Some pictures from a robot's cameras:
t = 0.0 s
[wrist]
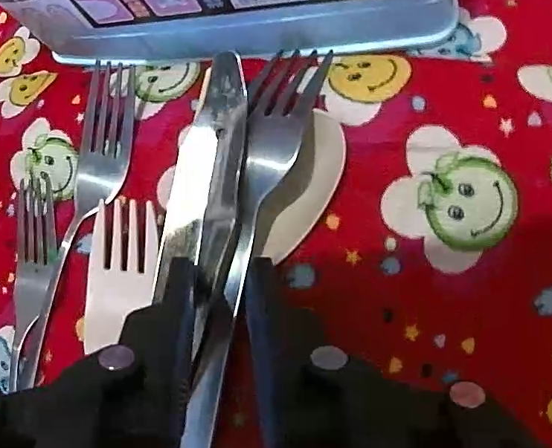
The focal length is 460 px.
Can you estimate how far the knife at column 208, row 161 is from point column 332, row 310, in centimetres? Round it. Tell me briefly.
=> Straight line: 6 centimeters.
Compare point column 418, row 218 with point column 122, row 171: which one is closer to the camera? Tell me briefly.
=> Going with point column 418, row 218.
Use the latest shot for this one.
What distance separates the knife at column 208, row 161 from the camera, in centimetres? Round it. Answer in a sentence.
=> It's roughly 14 centimeters from the lens.
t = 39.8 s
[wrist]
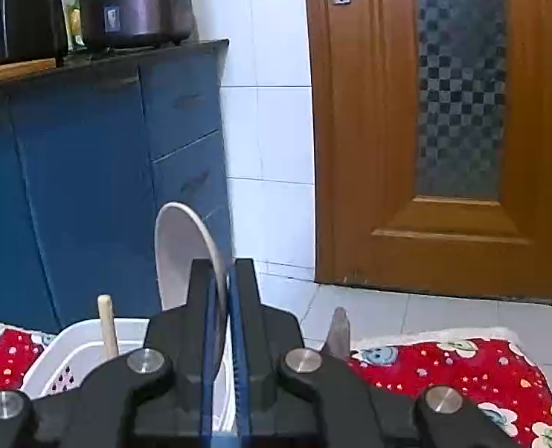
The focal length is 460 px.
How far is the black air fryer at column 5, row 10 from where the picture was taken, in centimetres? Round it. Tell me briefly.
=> 75 centimeters or so.
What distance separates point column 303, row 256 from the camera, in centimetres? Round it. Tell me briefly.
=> 154 centimeters from the camera.
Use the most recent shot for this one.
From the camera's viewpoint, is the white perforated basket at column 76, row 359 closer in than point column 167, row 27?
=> yes
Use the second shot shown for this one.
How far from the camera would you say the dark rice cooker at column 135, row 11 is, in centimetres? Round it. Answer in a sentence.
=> I'd say 103 centimeters.
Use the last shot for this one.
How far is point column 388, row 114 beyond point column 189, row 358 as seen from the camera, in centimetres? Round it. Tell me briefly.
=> By about 113 centimeters.
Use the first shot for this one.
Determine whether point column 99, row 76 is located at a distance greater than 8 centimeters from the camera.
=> yes
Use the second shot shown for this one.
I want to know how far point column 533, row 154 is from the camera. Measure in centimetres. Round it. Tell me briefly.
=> 112 centimeters.
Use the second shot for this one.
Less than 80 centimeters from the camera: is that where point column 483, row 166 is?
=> no
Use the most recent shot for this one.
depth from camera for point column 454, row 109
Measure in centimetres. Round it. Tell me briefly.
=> About 116 centimeters.
